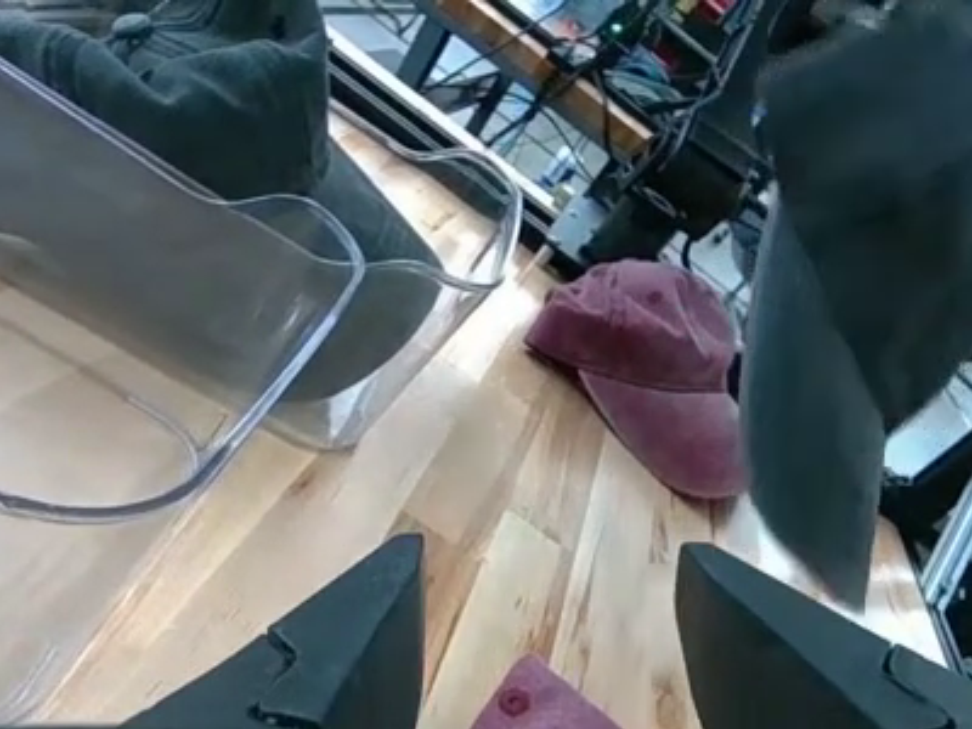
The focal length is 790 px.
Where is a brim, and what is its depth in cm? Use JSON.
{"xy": [676, 426], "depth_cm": 52.0}
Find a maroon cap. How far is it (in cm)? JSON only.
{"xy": [633, 324], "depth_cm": 51.9}
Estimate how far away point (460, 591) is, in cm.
33.6
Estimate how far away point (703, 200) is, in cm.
64.0
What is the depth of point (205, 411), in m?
0.322
